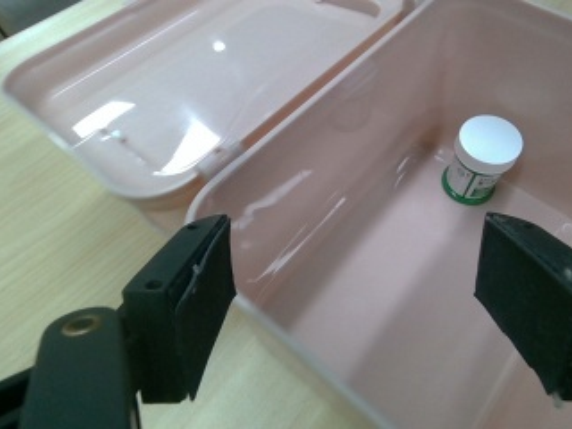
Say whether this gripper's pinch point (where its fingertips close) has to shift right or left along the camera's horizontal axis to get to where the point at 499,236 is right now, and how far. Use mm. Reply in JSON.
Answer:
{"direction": "right", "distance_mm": 30}

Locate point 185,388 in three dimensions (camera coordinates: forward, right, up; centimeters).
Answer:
(7.3, -1.8, -3.2)

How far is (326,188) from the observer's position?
9.85 inches

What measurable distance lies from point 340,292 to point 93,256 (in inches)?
6.71

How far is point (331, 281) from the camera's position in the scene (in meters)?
0.252

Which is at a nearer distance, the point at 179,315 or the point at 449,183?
the point at 179,315

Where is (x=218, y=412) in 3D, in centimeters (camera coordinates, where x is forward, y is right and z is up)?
(22.1, -3.7, -11.2)

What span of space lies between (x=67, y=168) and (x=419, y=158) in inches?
10.83

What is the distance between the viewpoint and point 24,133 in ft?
1.095

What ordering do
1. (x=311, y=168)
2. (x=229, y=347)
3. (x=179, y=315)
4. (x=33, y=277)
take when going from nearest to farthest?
1. (x=179, y=315)
2. (x=311, y=168)
3. (x=229, y=347)
4. (x=33, y=277)

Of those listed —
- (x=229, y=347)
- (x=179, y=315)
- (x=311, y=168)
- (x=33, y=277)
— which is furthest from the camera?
(x=33, y=277)

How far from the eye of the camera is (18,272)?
27.3cm

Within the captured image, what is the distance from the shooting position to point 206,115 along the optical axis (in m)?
0.217

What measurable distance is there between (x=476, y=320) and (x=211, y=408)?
167 mm

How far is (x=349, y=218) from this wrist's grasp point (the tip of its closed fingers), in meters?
0.165

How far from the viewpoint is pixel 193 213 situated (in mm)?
149

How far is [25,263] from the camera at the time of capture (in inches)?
10.88

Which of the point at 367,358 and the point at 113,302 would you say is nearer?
the point at 367,358

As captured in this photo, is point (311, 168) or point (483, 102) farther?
point (483, 102)

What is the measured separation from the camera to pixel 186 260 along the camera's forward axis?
78 millimetres

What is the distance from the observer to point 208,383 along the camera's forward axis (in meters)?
0.230

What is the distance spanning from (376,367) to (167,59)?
0.228 metres

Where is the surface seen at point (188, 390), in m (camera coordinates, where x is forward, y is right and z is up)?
(0.073, -0.018, -0.033)

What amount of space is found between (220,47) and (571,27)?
200 millimetres

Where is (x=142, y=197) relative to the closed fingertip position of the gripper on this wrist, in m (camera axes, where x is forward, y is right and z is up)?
(0.046, -0.076, 0.013)

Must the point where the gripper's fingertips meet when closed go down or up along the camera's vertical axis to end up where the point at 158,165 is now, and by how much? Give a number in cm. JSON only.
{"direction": "up", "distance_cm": 3.1}
